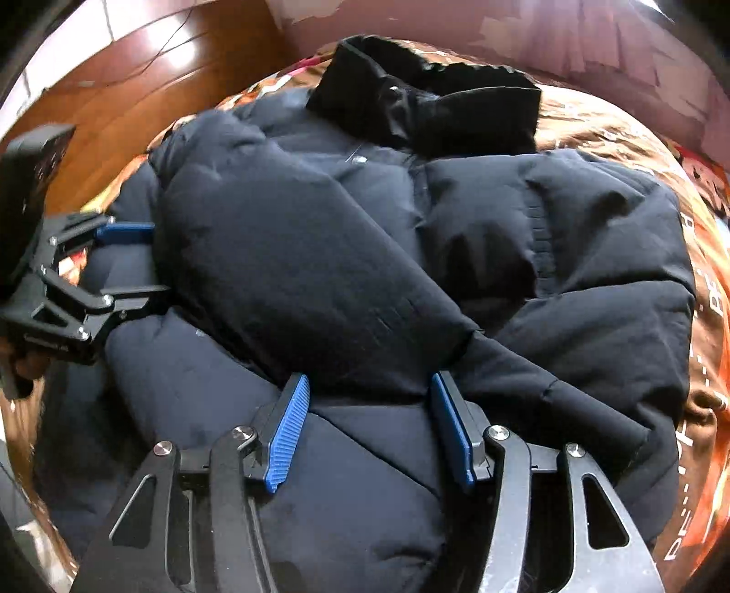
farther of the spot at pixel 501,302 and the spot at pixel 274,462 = spot at pixel 501,302
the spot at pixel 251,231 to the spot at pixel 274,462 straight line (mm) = 102
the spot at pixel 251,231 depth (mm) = 122
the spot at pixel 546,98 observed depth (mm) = 241
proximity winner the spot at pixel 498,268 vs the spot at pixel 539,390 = spot at pixel 539,390
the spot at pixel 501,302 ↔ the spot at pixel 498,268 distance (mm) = 16
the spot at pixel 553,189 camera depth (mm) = 109
